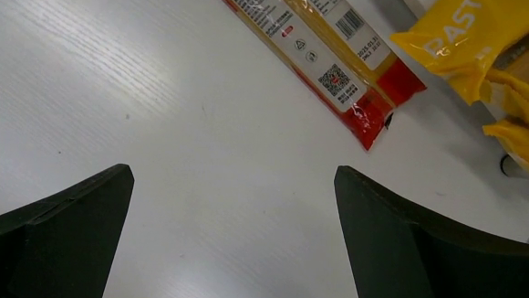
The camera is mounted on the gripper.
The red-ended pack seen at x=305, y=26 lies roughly 9.0 inches from the fingertips.
